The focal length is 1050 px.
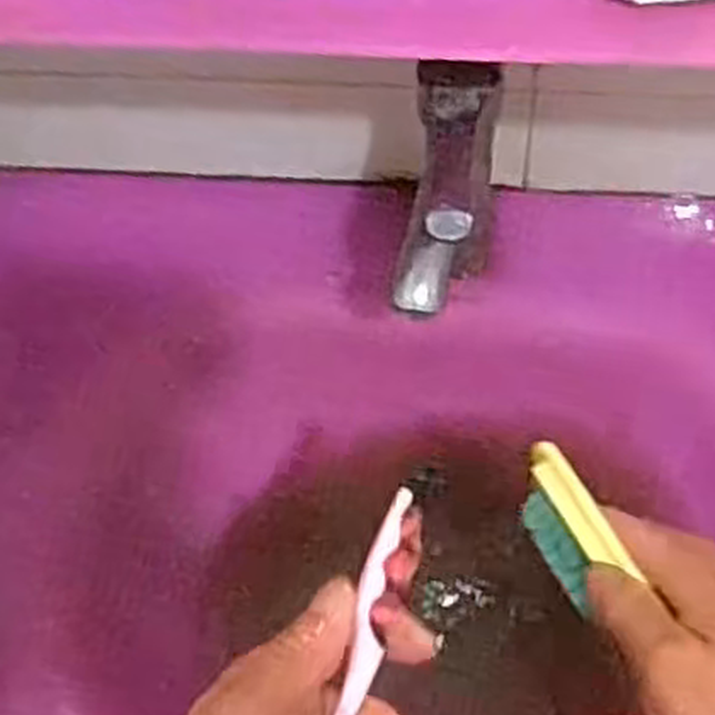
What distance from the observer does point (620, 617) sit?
0.424 meters

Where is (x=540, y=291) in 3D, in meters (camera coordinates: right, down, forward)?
(0.125, -0.045, 0.715)

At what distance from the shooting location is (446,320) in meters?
0.727

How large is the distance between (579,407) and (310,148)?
246 mm

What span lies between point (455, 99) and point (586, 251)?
0.240 m

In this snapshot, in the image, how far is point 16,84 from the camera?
2.163 feet

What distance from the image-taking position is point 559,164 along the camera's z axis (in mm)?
672

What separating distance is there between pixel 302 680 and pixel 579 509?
0.165 m

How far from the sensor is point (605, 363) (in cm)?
69.7

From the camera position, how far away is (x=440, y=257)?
0.538 meters

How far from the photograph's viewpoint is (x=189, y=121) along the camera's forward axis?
0.685m

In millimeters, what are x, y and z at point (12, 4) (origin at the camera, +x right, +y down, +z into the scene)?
(-171, -176, 519)

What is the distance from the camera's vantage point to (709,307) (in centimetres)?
67.5

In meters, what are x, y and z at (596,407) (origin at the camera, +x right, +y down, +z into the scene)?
(0.158, 0.033, 0.696)

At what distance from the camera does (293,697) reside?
0.353 meters
